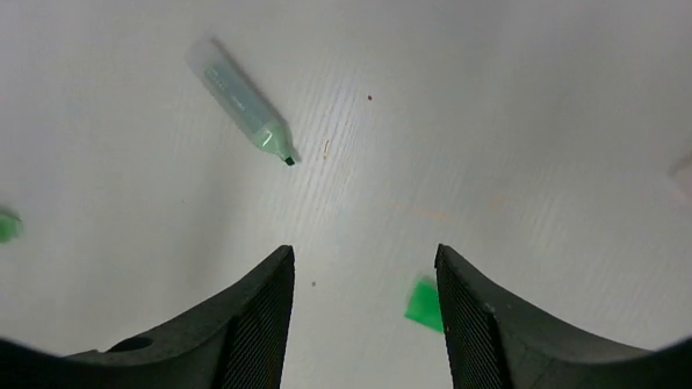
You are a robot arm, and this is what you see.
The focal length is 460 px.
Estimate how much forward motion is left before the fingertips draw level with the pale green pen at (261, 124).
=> Roughly 14.8 centimetres ahead of the tips.
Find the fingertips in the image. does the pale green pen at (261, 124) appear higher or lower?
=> In the image, the pale green pen at (261, 124) appears higher than the fingertips.
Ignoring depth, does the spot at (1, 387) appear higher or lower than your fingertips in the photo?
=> The spot at (1, 387) is lower in the photo.
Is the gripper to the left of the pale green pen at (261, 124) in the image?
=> no
